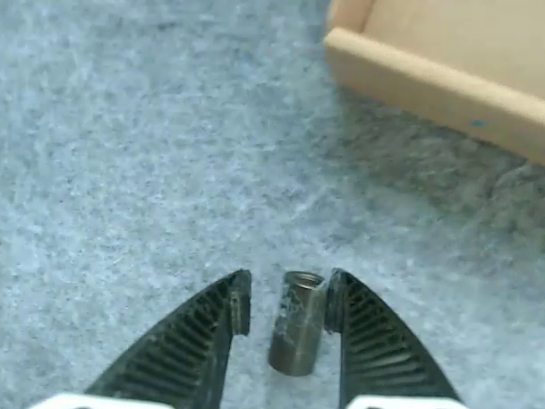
In terms of distance to the camera, between the surface at x=161, y=199 and the surface at x=523, y=232 the larger belongs to the surface at x=161, y=199.
In terms of distance to the camera, between the sleeve near x=296, y=335 and the surface at x=254, y=401 the larger belongs to the surface at x=254, y=401.
In terms of distance to the camera, between the surface at x=436, y=253 and the surface at x=128, y=338 the larger belongs to the surface at x=128, y=338.
In terms of distance to the camera, between the surface at x=334, y=278 and the surface at x=310, y=220 the larger belongs to the surface at x=310, y=220.
A straight line from the surface at x=523, y=232 to the sleeve near x=296, y=335 would be 8.6 cm long.
